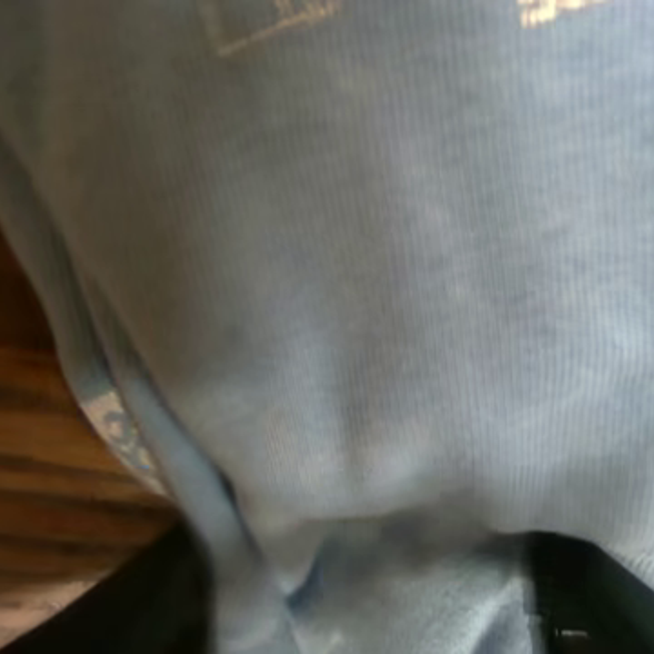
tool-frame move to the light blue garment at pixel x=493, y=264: right by 0.015 m, then up by 0.045 m, then forward by 0.003 m
